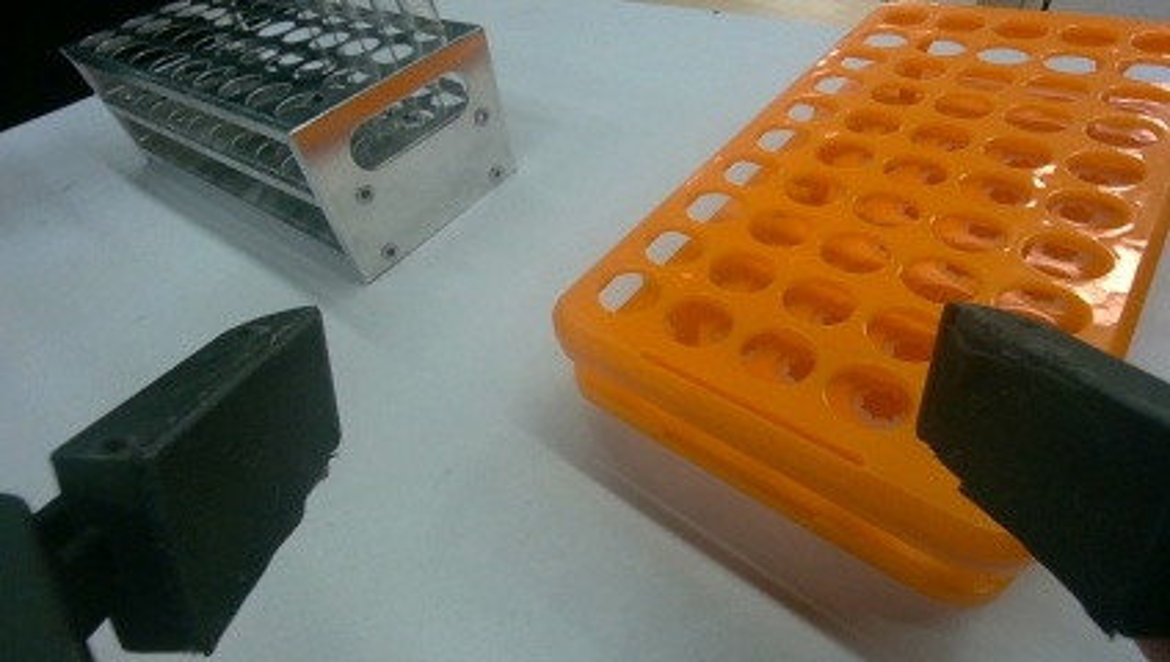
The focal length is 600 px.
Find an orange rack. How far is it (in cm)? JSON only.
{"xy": [914, 249], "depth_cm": 16.2}
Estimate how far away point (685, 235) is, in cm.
18.2
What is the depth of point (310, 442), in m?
0.079
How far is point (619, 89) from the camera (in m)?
0.361
